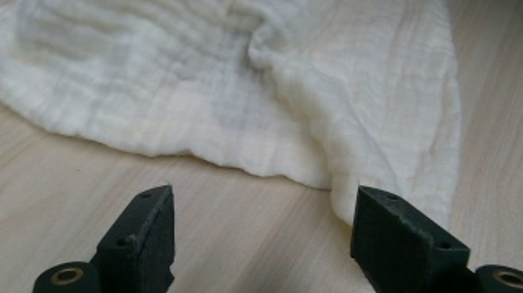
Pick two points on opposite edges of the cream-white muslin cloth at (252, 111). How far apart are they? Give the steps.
True size ≈ 21.4 cm
Edge pixels: (18, 111), (458, 111)
Apparent size = 458 − 18 = 440 px
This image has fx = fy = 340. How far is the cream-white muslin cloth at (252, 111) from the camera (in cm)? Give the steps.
Distance = focal length × true size ÷ apparent size = 340 × 21.4 ÷ 440 = 16.5 cm
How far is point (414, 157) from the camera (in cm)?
15.9
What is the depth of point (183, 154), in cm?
14.9
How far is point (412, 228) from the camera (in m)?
0.07
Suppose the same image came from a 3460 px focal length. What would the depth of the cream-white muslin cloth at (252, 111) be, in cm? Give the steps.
Distance = focal length × true size ÷ apparent size = 3460 × 21.4 ÷ 440 = 168.3 cm
